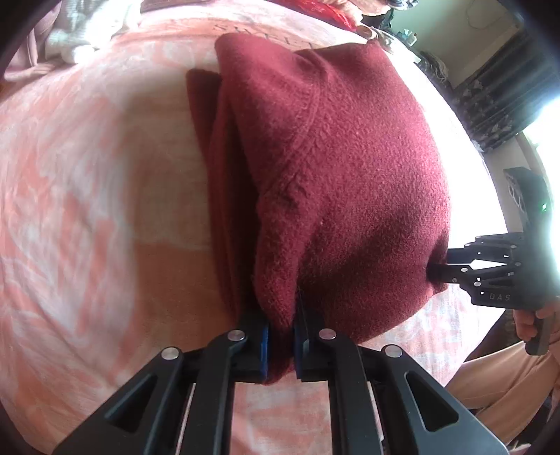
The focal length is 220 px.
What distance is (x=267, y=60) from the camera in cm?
10.8

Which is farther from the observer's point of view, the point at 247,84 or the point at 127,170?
the point at 127,170

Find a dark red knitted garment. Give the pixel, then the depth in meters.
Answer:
(335, 168), 0.105 meters

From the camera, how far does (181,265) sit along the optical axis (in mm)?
123

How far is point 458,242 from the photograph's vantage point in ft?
0.739

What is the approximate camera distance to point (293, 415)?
11.1 centimetres

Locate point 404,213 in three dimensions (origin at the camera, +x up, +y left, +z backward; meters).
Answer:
(0.016, -0.082, -0.124)

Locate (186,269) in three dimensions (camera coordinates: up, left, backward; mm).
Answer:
(-19, 57, -123)

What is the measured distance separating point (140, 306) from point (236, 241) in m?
0.074

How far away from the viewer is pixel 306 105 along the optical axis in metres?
0.103

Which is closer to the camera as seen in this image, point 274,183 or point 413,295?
point 274,183

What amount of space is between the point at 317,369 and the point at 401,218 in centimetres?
10.6

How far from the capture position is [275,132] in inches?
3.66

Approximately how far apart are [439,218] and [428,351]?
13.9cm

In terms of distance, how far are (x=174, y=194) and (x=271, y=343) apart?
111 millimetres

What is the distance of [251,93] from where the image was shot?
92 mm

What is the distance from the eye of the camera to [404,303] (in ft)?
0.426

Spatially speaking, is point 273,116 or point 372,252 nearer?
point 273,116
